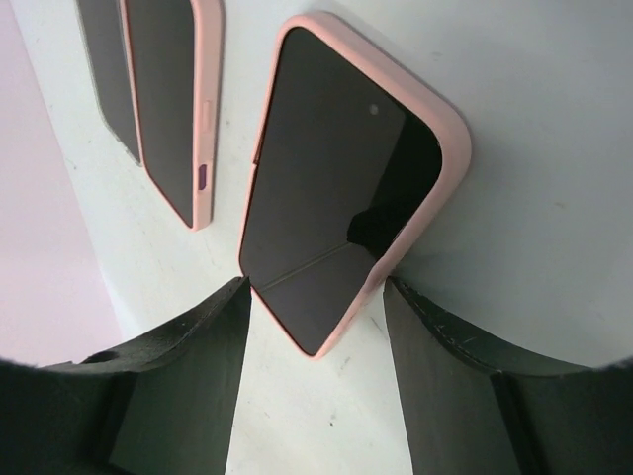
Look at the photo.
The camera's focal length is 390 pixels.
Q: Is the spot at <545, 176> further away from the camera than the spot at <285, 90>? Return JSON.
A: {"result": false}
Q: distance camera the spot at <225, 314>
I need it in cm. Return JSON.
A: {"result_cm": 10.8}
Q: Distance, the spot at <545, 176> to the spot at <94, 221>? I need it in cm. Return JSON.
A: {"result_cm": 61.8}
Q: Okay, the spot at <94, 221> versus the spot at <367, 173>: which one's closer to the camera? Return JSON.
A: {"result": "spot at <367, 173>"}
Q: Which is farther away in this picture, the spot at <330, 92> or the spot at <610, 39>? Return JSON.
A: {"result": "spot at <330, 92>"}
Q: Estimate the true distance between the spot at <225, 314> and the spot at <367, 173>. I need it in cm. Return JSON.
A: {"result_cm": 6.0}
